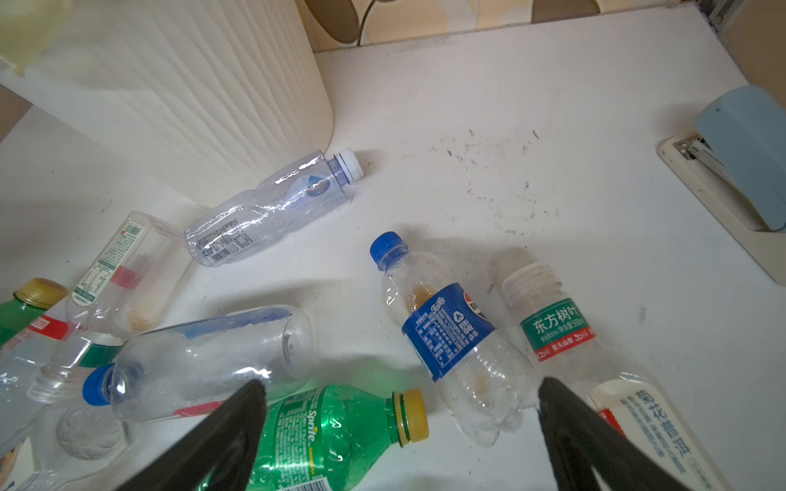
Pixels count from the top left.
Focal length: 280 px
Left/right offset of the green bottle at pixel 331,428 with respect to the end effector (centimetres)? A rough figure will do. Answer: left 4
Along the gripper's pointing direction, how far is the fingertip plane from the green bottle at pixel 331,428 (centimetres)? A rough figure will do. Digits only. Answer: 5
How far is the green bottle at pixel 331,428 displaced vertically from the end effector's aim, in the end effector frame (centimetres)? A rough figure will do. Answer: down 9
